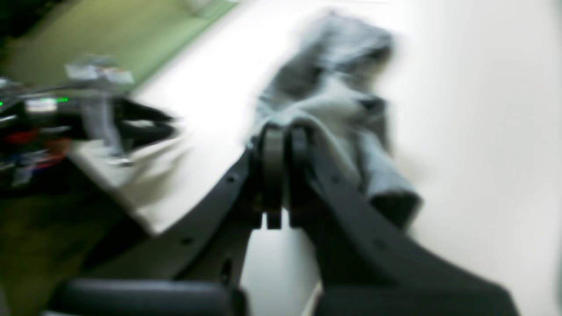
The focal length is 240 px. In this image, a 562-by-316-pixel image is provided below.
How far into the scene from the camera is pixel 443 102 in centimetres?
32.0

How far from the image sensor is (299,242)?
27.6 centimetres

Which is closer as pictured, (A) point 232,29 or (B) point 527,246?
(B) point 527,246

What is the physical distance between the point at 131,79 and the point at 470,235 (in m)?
0.654

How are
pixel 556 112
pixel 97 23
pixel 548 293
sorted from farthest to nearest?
pixel 97 23 > pixel 556 112 > pixel 548 293

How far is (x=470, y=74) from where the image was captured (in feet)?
1.087

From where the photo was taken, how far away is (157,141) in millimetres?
373

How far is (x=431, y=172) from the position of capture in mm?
278

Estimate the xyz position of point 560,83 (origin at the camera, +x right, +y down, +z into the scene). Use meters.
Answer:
(0.348, -0.094, 0.294)

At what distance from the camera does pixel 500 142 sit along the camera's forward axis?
10.89 inches

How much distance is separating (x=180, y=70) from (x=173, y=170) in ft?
0.820

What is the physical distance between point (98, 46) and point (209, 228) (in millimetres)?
851

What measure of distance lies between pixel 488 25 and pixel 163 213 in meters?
0.565

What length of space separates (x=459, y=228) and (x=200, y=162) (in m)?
0.338

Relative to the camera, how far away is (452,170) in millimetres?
274

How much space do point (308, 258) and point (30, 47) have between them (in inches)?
44.92

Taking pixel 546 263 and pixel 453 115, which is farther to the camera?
pixel 453 115

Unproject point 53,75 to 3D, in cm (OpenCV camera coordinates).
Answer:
(-62.1, -22.6, 64.5)

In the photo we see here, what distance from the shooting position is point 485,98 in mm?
309

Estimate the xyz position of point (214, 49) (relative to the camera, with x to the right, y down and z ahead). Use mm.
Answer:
(-147, -236, 520)

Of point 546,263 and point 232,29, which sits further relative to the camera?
point 232,29

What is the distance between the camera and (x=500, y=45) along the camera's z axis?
0.343m

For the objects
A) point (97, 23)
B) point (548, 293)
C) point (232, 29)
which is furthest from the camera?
point (97, 23)
